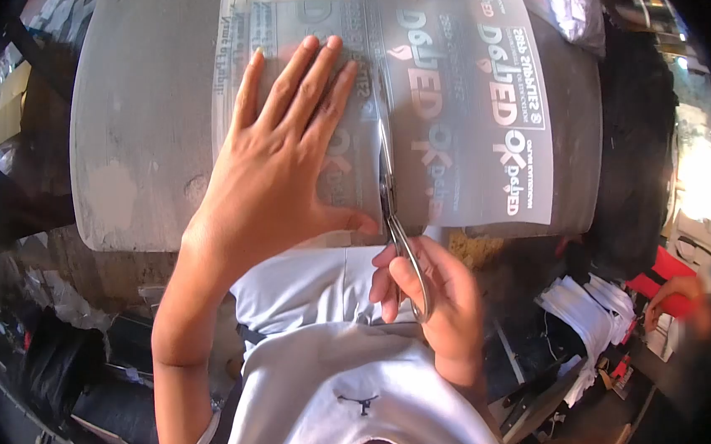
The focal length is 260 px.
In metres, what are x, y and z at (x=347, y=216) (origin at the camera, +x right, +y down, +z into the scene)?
(-0.007, -0.005, 0.224)

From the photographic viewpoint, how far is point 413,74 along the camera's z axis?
208 millimetres

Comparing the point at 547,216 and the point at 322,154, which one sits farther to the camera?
the point at 547,216

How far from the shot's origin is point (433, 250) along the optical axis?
22.3cm

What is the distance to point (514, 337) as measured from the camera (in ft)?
4.94

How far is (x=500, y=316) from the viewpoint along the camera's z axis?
1464 millimetres

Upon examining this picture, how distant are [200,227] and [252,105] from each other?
106mm

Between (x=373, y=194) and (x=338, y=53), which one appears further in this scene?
(x=373, y=194)

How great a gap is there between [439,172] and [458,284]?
0.10 meters

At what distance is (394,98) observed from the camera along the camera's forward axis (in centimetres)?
20.9

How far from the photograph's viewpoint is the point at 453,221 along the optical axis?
0.26 m

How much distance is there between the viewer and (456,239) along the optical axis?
127.0 centimetres

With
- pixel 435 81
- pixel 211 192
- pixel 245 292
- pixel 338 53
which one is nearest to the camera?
pixel 211 192

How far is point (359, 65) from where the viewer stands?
20.6cm

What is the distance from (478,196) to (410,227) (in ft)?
0.26

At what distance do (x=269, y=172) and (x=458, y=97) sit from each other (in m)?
0.19

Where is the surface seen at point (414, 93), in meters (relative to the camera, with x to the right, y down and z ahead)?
(0.055, -0.117, 0.212)

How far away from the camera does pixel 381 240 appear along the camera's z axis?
252 millimetres

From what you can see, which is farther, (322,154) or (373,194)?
(373,194)

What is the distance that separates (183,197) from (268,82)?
0.13 metres

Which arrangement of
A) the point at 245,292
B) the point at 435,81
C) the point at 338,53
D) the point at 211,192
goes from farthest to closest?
1. the point at 245,292
2. the point at 435,81
3. the point at 338,53
4. the point at 211,192

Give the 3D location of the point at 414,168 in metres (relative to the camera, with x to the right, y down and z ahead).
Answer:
(0.055, -0.050, 0.233)

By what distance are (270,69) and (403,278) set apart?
0.21 metres
